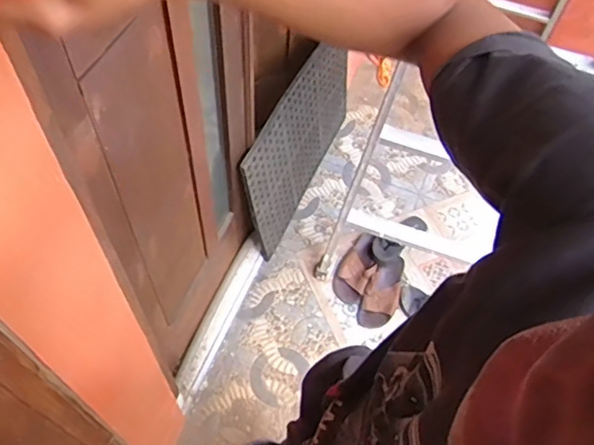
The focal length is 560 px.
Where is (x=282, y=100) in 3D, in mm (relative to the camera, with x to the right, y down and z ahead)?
(-40, -346, 1581)

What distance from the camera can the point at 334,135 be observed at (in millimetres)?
2065

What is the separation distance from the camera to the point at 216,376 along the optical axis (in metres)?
1.608

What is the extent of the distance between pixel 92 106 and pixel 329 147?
4.529 feet

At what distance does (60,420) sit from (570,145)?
830 millimetres

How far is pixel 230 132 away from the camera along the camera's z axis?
1.352 m

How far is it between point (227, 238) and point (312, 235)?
365 millimetres

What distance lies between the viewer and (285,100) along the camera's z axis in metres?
1.587

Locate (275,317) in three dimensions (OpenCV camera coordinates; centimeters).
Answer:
(-6.5, 29.1, 171.7)

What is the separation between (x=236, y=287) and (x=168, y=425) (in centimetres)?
46.1

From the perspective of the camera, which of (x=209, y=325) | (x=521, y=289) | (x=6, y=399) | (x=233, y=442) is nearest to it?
(x=521, y=289)

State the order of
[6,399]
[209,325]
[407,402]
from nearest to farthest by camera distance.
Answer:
[407,402] < [6,399] < [209,325]

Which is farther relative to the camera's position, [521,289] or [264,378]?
[264,378]

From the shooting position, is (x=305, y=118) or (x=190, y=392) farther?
(x=305, y=118)

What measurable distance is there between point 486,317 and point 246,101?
1.150m

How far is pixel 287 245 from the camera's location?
1846mm

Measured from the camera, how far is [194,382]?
1.582 m

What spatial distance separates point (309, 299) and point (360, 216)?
0.329 meters

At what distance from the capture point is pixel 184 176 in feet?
3.971

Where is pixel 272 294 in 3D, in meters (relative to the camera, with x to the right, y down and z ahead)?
(-0.078, 0.225, 1.749)

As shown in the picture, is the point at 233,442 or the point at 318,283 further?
the point at 318,283

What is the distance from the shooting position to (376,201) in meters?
1.963

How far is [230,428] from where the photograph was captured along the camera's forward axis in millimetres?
1528
